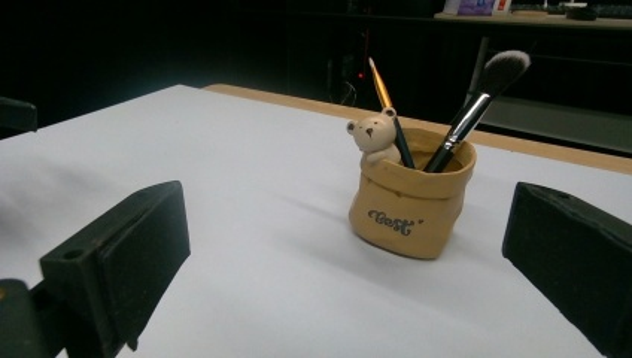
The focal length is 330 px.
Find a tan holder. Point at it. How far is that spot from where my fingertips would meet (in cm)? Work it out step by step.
Where the fingertips would meet: at (340, 197), depth ≈ 11.2 cm
Tan holder: at (407, 205), depth ≈ 21.6 cm
Ahead = object depth - fingertip depth = 21.6 - 11.2 = 10.4 cm
Right of the fingertips ≈ 5.3 cm
Down from the fingertips ≈ 1.1 cm
Distance = √(ahead² + right² + down²) = √(10.4² + 5.3² + 1.1²) = 11.7 cm
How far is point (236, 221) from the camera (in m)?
0.29
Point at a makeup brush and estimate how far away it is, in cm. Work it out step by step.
Location: (507, 64)
Opposite edges: (434, 153), (518, 51)
Size in pixels = √((518 - 434)² + (153 - 51)²) = 132 px
Actual size ≈ 8.6 cm
Distance = focal length × actual size / size in pixels = 330 × 8.6 / 132 = 21.5 cm
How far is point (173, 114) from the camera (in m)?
0.52
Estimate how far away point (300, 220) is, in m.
0.29
